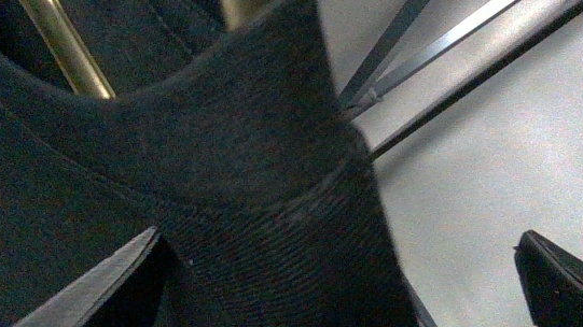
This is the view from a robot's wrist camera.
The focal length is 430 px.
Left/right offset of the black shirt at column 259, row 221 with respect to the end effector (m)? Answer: 0.017 m to the left
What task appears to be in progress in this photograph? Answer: Handling a dark piece of fabric
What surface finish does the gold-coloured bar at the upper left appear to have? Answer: Smooth and shiny
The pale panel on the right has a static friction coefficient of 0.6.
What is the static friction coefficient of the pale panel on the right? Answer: The static friction coefficient of the pale panel is 0.6.
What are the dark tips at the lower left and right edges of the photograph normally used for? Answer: Grasping objects
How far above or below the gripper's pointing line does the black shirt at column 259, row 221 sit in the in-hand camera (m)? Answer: 0.026 m up
